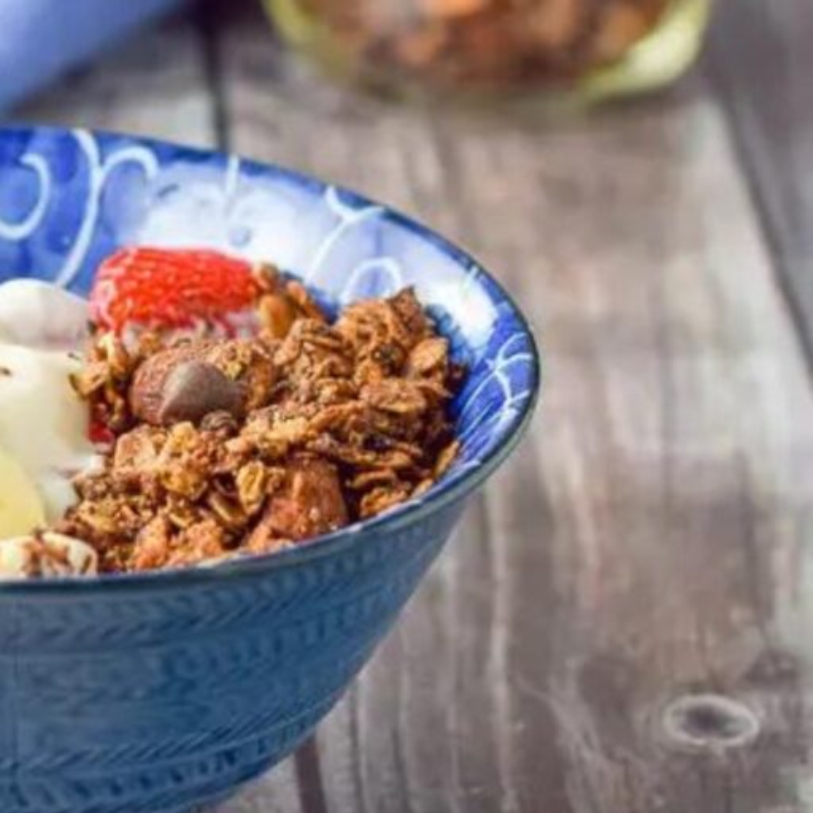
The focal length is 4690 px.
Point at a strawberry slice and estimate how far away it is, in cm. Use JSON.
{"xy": [172, 286], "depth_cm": 62.2}
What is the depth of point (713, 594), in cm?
68.5
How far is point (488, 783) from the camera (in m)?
0.633
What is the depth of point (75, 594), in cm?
52.7
